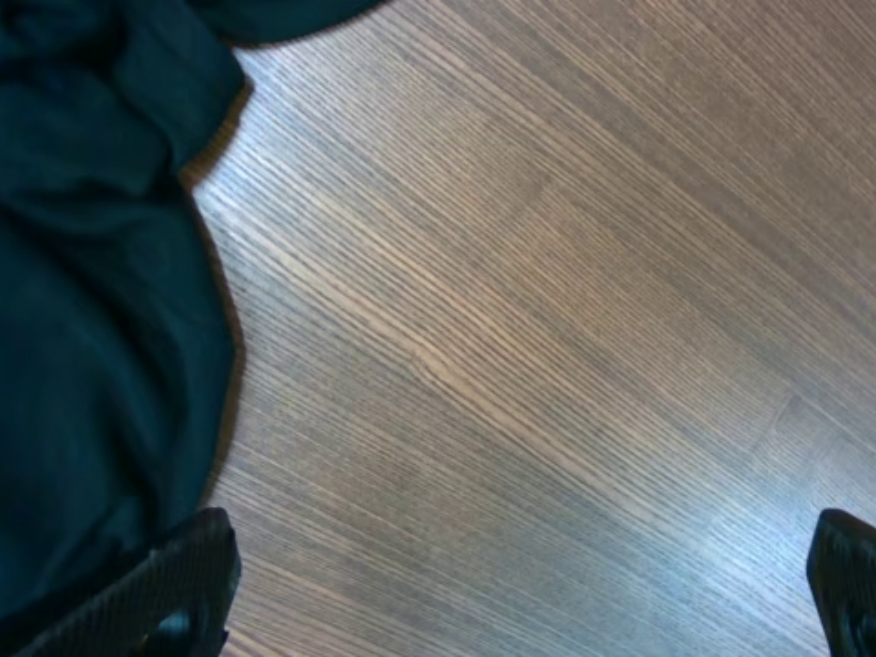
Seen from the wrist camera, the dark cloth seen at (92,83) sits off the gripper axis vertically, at 6.1 centimetres up.
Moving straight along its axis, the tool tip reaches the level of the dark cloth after 13.4 centimetres.
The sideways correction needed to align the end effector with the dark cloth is 14.1 centimetres left.
